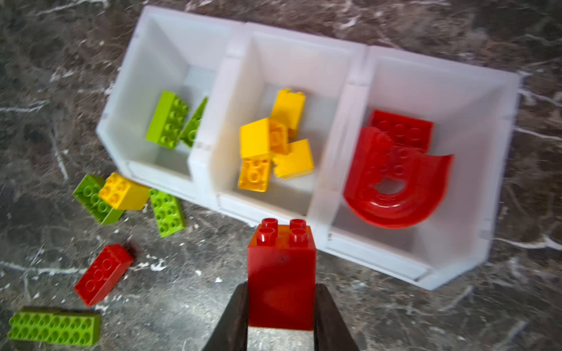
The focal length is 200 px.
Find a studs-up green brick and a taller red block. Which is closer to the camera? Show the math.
Studs-up green brick: pixel (106, 215), depth ~ 26.2 cm
Taller red block: pixel (282, 249), depth ~ 8.7 cm
Depths: 8.7 < 26.2
Closer to the camera: taller red block
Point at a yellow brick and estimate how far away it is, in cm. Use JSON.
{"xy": [126, 195], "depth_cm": 23.7}
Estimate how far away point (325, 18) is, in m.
0.27
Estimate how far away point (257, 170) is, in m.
0.23
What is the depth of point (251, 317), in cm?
8.9
